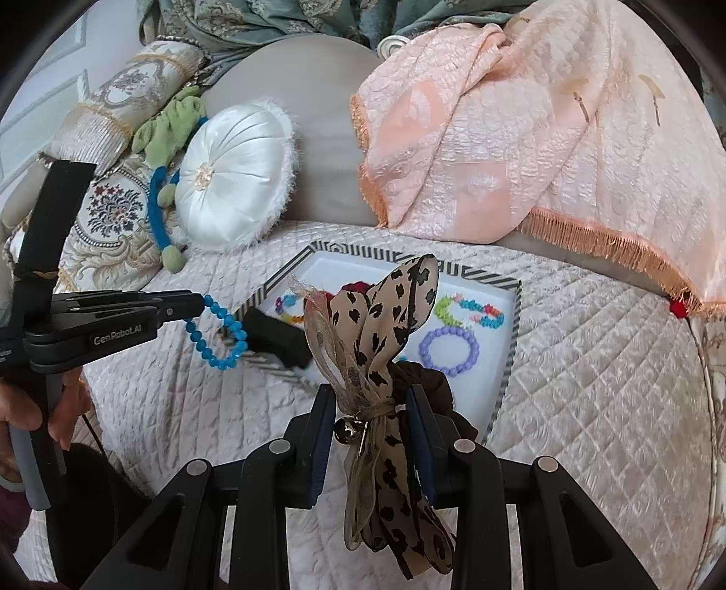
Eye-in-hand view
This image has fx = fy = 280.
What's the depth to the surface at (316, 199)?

60.8 centimetres

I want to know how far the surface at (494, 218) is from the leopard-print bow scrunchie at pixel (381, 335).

38.2 centimetres

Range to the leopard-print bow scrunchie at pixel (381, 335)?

12.1 centimetres

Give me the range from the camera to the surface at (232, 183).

47.9 centimetres

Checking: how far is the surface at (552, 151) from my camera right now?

28.3 centimetres

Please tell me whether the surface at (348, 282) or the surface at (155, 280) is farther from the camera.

the surface at (155, 280)

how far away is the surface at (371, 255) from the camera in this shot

41.5 centimetres

